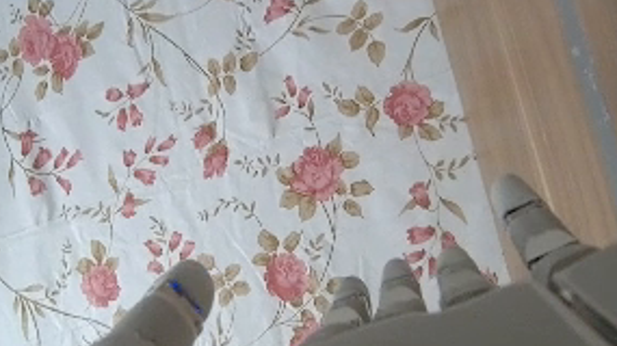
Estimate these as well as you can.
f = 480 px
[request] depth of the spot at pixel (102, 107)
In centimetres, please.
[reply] 57.2
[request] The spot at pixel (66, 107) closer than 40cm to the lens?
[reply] No
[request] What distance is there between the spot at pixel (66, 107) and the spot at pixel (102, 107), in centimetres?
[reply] 5.0
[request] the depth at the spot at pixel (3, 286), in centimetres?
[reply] 55.5
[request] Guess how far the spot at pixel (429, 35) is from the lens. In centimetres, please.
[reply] 52.8
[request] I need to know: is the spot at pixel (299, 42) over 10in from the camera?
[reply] Yes
